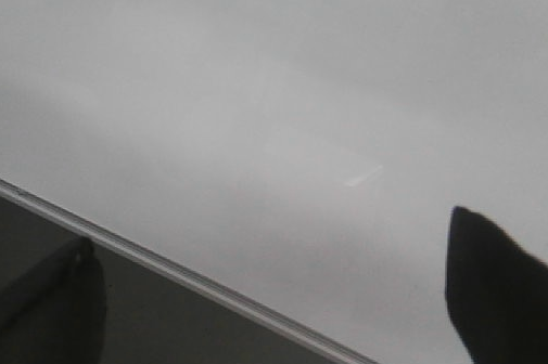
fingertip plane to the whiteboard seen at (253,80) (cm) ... 19.9
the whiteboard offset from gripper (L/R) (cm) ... 1.3 to the left
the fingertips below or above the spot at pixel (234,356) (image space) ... above
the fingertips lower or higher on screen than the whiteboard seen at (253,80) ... lower
